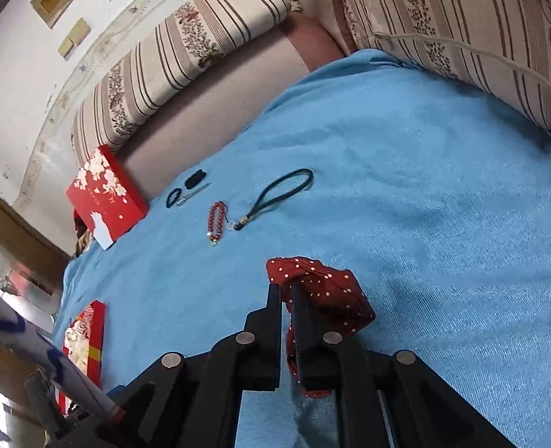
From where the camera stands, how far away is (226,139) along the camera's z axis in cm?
55.1

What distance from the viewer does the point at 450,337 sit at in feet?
0.34

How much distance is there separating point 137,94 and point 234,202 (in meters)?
0.41

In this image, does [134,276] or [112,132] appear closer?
[134,276]

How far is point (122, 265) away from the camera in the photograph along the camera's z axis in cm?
44.4

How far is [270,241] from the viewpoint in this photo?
0.821 feet

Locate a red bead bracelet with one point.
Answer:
(214, 217)

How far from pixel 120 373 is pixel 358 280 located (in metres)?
0.37

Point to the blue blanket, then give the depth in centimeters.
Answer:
(442, 193), 16.6 centimeters

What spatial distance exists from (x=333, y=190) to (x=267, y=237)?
0.09 metres

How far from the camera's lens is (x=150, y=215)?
522 mm

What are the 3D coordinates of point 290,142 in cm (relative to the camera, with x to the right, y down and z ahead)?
(2.1, -12.3, 34.4)

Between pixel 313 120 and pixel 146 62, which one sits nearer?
pixel 313 120

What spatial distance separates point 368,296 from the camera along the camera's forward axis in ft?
0.52

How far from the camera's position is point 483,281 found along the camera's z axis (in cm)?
11.1

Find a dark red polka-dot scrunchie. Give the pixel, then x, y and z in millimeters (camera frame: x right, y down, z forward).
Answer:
(326, 290), at (27, 35, 121)

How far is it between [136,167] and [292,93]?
458 mm

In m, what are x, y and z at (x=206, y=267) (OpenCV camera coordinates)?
(-0.089, 0.055, 0.290)

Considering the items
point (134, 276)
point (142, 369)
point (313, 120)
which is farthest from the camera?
point (134, 276)

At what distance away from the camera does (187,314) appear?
25.8 cm
